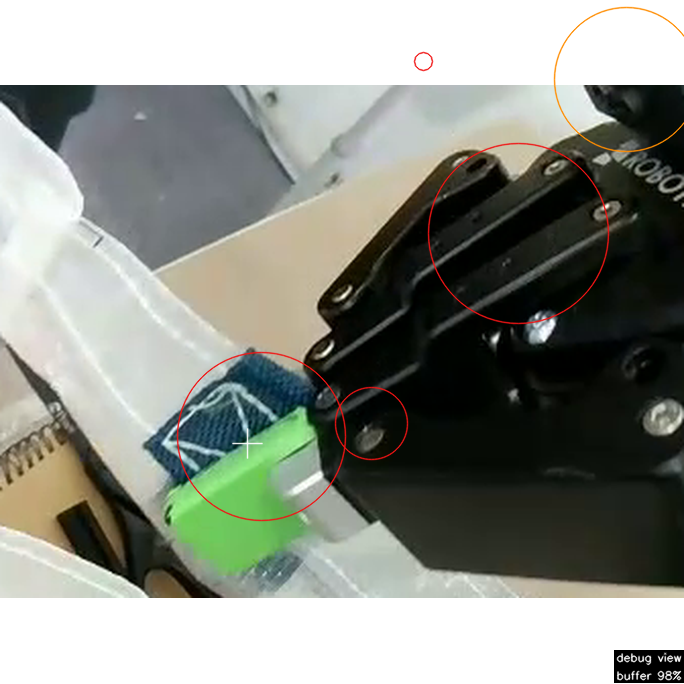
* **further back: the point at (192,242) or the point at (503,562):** point at (192,242)
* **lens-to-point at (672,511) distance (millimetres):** 92
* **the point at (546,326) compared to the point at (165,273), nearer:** point at (546,326)
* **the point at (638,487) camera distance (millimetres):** 92
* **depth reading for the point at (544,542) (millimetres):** 112
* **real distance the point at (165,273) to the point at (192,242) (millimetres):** 1205
